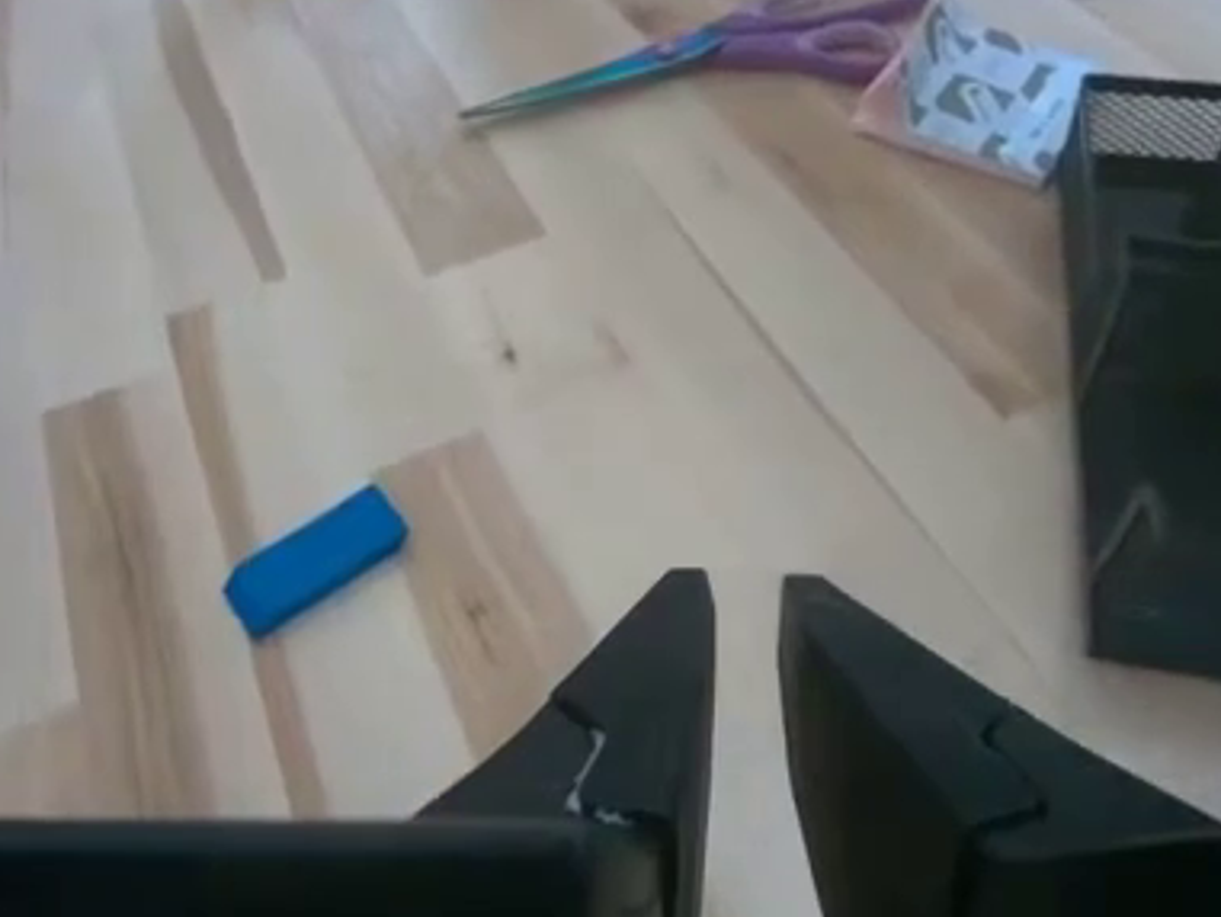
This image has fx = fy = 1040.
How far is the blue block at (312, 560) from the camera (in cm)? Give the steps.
Real span ≈ 5.0 cm
Opposite edges: (234, 612), (392, 508)
Span in pixels = sqrt((392 - 234)^2 + (612 - 508)^2) = 189 px
Depth = focal length * real span / span in pixels = 1040 * 5.0 / 189 = 27.5 cm
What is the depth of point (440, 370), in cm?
33.6
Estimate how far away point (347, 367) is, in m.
0.339
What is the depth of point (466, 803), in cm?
6.0
